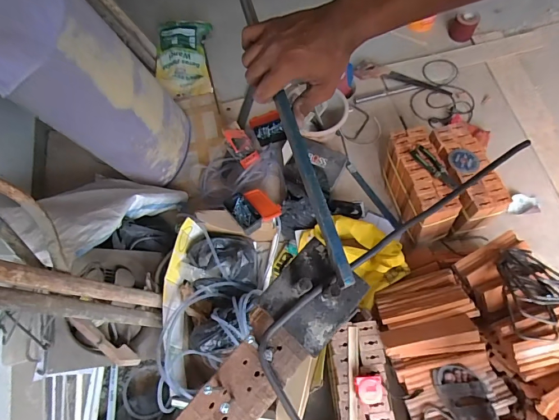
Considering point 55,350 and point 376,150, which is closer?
point 55,350

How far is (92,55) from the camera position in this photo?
3.575 ft

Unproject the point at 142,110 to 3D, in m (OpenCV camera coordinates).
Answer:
(-0.470, -0.341, 1.268)

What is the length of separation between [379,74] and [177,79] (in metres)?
0.93

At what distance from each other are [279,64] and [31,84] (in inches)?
35.36

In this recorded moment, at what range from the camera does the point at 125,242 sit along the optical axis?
4.056ft

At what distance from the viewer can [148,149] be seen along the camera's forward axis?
1327mm

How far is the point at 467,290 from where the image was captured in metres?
1.05

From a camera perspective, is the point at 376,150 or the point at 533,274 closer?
the point at 533,274

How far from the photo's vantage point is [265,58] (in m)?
0.39

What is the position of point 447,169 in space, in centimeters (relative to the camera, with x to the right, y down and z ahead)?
(56.1, -13.6, 123.7)

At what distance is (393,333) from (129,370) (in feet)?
2.75

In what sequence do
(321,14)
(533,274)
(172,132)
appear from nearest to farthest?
(321,14) < (533,274) < (172,132)

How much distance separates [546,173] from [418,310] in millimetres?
879

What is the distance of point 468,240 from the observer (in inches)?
53.51

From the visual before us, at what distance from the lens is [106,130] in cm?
117.7

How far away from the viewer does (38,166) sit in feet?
5.41

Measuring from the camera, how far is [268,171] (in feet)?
4.90

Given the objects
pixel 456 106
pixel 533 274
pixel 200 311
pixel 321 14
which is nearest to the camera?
pixel 321 14

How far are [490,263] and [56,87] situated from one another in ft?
4.31

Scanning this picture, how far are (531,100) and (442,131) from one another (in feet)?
2.02

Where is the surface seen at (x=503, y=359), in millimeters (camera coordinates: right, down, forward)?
(614, 410, 1016)

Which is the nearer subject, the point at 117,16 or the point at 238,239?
the point at 238,239
